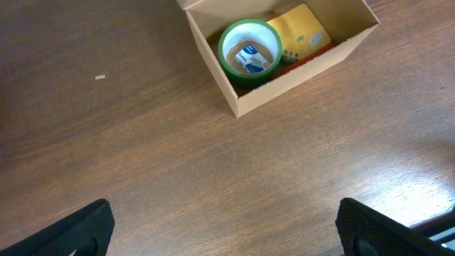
fingertips to the green tape roll along approach axis (cm)	31.0
the yellow notepad gripper-relative location (cm; count right and down and forward as positive)	(11.3, -5.5, 32.4)
sideways offset of the green tape roll from fingertips (cm; positive means right)	3.9
